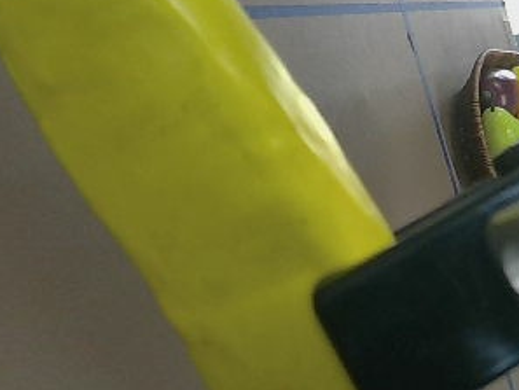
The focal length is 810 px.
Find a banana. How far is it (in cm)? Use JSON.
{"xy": [236, 203], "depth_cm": 11.4}
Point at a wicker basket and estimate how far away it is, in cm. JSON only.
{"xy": [472, 160], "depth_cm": 91.9}
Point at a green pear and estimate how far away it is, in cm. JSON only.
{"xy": [500, 121], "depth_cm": 89.2}
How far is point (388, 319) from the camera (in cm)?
10.2
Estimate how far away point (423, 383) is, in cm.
10.1
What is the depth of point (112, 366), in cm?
43.2
